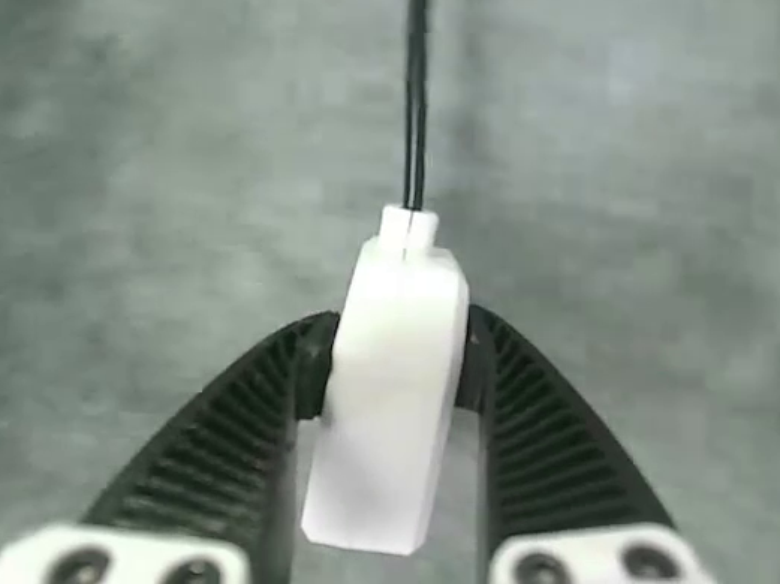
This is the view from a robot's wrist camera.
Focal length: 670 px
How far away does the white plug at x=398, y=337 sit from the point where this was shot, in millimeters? 116 mm
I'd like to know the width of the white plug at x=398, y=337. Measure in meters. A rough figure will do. 0.02 m
